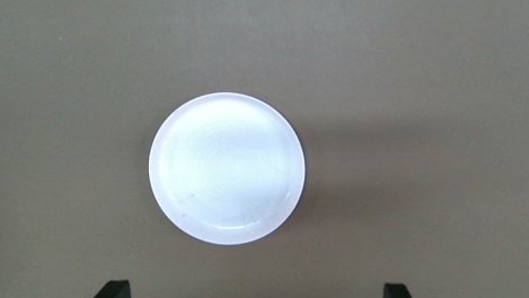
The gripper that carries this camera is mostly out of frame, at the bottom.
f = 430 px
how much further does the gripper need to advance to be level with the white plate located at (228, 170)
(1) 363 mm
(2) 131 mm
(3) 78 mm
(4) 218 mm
(1)

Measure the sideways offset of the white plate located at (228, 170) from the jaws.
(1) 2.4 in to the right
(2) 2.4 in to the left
(2)

